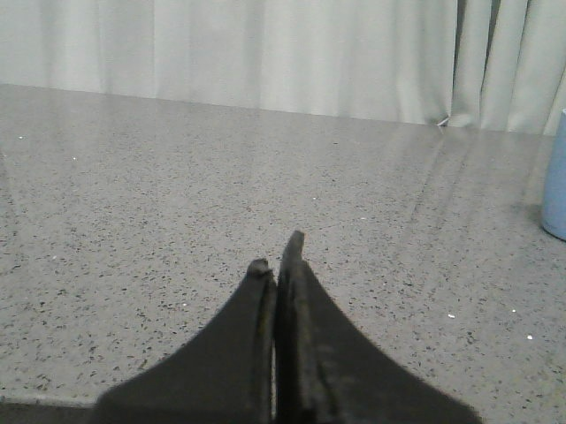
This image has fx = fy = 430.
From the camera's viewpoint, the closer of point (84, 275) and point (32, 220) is point (84, 275).
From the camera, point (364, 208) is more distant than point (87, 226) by 8.2 centimeters.
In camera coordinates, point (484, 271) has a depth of 31.9 centimeters.
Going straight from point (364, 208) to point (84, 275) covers 24.6 centimeters.
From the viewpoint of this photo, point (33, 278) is 26.2 centimeters away.
